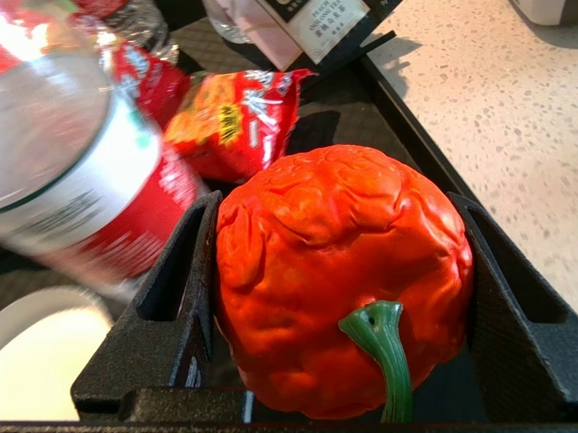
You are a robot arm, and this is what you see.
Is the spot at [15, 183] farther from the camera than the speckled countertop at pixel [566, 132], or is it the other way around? The speckled countertop at pixel [566, 132].
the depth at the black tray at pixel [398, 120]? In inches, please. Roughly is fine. Around 10in.
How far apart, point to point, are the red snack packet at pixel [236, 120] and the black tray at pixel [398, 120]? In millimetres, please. Around 102mm.
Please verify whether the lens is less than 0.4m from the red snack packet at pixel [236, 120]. Yes.
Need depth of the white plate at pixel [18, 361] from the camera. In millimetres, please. Around 224mm.
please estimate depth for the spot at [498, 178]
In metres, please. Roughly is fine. Around 0.22m.
